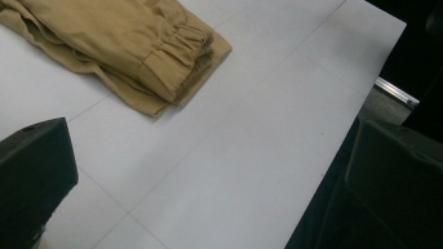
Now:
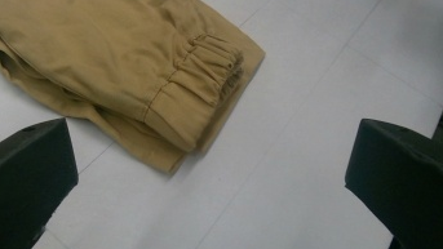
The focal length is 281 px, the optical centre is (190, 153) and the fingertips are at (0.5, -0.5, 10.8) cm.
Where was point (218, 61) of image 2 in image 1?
[195, 37]
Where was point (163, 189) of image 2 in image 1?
[149, 127]
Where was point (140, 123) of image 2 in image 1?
[133, 80]
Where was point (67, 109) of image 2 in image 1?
[77, 67]
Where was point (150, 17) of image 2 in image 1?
[145, 13]
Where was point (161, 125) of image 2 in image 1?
[150, 76]
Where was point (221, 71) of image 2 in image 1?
[196, 44]
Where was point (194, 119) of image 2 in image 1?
[175, 74]
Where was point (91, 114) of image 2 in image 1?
[96, 69]
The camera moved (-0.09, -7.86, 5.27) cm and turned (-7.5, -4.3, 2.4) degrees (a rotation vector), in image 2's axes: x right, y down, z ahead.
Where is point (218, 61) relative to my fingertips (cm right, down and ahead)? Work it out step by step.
Same point in image 1: (195, 37)
Lens distortion: small
Corrected for the turn = (195, 37) rotated by (7.5, 4.3, -2.4) degrees = (211, -10)
Shift in y = -10 - 61 = -71 px
Pixels from centre = -10 - 153 = -163 px
Depth = (focal length · move down - pixels from centre · move ahead) / shift = (281 · (-7.86) - (-163) · 5.27) / (-71) = (-2208.66 - (-859.01)) / (-71) = -1349.65 / (-71) = 19.0 cm
Right of the camera = (x - centre x) · depth / focal length = (218 - 190) · 19.0 / 281 = 1.9 cm
Down from the camera = (y - centre y) · depth / focal length = (61 - 153) · 19.0 / 281 = -6.2 cm
Offset = (right, down, depth) - fingertips = (1.9, -6.2, 19.0) - (0.5, -0.5, 10.8) = (1.4, -5.7, 8.2) cm
Between the fingers? no
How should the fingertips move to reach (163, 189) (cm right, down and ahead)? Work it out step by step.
Same point in image 1: (149, 127)
Lens distortion: small
Corrected for the turn = (149, 127) rotated by (7.5, 4.3, -2.4) degrees = (168, 91)
Shift in y = 91 - 189 = -98 px
Pixels from centre = 91 - 153 = -62 px
Depth = (focal length · move down - pixels from centre · move ahead) / shift = (281 · (-7.86) - (-62) · 5.27) / (-98) = (-2208.66 - (-326.74)) / (-98) = -1881.92 / (-98) = 19.2 cm
Right of the camera = (x - centre x) · depth / focal length = (163 - 190) · 19.2 / 281 = -1.8 cm
Down from the camera = (y - centre y) · depth / focal length = (189 - 153) · 19.2 / 281 = 2.5 cm
Offset = (right, down, depth) - fingertips = (-1.8, 2.5, 19.2) - (0.5, -0.5, 10.8) = (-2.3, 3.0, 8.4) cm
Between the fingers? no
